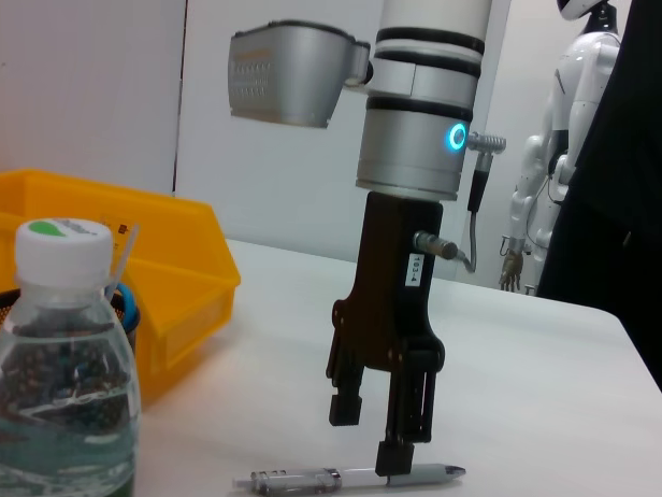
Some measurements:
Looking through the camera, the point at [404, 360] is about 323 mm away.
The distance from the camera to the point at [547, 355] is 652 mm.
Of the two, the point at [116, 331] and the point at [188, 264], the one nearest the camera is the point at [116, 331].
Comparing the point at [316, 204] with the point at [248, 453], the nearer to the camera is the point at [248, 453].
